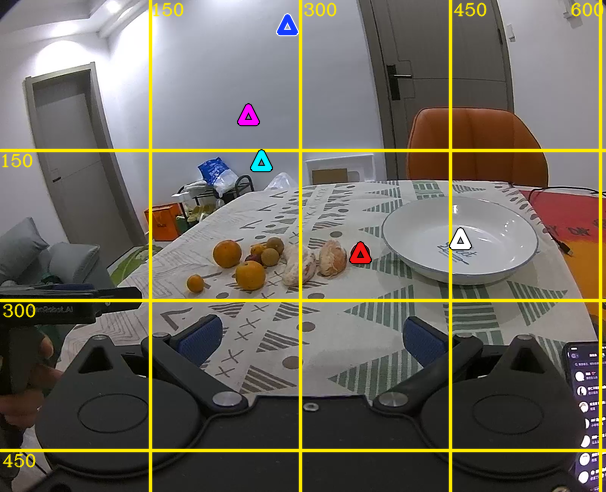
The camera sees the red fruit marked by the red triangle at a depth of 36.1 cm.
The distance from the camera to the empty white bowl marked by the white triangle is 35.8 cm.
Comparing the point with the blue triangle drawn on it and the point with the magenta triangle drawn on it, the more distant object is the point with the magenta triangle drawn on it.
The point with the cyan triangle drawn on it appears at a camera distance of 199.8 cm.
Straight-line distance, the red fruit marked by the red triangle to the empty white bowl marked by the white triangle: 14.8 cm.
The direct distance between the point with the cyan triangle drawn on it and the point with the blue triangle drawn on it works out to 103.1 cm.
